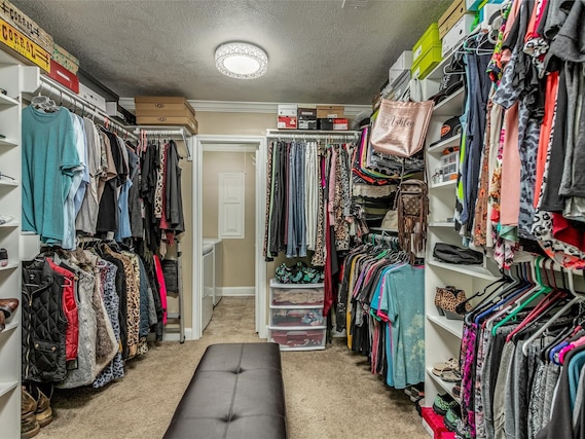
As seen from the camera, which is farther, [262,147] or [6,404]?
[262,147]

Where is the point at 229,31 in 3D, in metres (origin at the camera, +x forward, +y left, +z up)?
(2.04, 0.40, 1.20)

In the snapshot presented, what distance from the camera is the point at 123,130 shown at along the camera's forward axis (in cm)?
267

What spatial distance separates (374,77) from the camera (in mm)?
2681

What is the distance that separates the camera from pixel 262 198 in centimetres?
316

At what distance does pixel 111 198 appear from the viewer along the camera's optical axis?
2.29m

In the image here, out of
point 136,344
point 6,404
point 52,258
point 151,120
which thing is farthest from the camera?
point 151,120

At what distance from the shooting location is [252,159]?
5114 mm

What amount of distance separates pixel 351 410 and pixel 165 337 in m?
1.94

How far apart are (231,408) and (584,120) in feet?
4.78

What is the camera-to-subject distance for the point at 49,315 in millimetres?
1776

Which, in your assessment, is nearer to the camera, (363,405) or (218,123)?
(363,405)

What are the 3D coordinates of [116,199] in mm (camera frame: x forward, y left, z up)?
(2315, 1257, 140)

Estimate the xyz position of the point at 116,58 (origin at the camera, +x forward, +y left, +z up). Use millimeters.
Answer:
(2390, 1297, 1193)

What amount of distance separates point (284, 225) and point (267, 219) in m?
0.19

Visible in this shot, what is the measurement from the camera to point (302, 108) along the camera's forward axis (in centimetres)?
296

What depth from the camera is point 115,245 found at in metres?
2.55

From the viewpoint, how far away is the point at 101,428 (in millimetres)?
1814

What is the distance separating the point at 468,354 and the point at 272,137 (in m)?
2.33

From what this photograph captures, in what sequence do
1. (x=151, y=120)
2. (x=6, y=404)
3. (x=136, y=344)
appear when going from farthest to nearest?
(x=151, y=120) > (x=136, y=344) > (x=6, y=404)

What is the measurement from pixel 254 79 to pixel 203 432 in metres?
2.50

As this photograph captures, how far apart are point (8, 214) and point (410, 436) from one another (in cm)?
243
